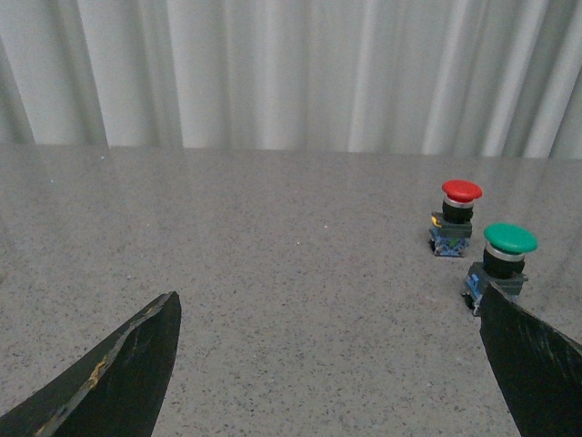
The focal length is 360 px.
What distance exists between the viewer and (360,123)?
67.2 centimetres

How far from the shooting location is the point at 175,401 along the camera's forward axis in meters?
0.23

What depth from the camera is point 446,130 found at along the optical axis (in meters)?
0.67

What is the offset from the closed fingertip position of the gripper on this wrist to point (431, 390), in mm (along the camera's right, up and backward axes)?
(86, -91, -142)

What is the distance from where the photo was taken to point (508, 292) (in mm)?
290

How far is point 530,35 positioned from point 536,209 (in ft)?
1.01

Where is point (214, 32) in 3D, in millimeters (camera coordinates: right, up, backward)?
(-132, 329, -619)

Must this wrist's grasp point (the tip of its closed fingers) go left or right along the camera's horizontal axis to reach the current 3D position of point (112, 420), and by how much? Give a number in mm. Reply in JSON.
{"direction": "left", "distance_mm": 43}

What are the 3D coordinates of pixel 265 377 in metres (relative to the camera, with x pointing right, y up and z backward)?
(-0.018, -0.106, -0.251)

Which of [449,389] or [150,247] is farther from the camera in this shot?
[150,247]

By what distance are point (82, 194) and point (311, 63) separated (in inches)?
16.90

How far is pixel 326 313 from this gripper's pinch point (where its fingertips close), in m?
0.21

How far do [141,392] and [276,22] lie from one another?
2.090 feet

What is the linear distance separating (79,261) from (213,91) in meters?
0.41

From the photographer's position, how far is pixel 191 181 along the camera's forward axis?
21.89 inches

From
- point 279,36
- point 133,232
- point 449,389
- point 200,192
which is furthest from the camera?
point 279,36

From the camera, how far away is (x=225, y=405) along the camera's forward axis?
0.23 m

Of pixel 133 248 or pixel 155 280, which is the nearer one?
pixel 155 280

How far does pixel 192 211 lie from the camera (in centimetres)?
46.7

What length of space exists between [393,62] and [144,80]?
1.480ft

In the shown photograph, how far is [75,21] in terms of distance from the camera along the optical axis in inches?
24.02

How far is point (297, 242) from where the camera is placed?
40.6 centimetres

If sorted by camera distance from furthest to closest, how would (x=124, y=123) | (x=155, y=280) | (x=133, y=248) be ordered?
(x=124, y=123)
(x=133, y=248)
(x=155, y=280)

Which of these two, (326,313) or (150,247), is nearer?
(326,313)

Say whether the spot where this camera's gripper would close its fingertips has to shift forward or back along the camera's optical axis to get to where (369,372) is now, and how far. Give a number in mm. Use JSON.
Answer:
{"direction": "forward", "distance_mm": 154}

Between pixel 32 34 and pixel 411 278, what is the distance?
72.5 cm

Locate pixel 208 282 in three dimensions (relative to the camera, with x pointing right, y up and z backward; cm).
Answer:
(-7.7, -5.5, -34.2)
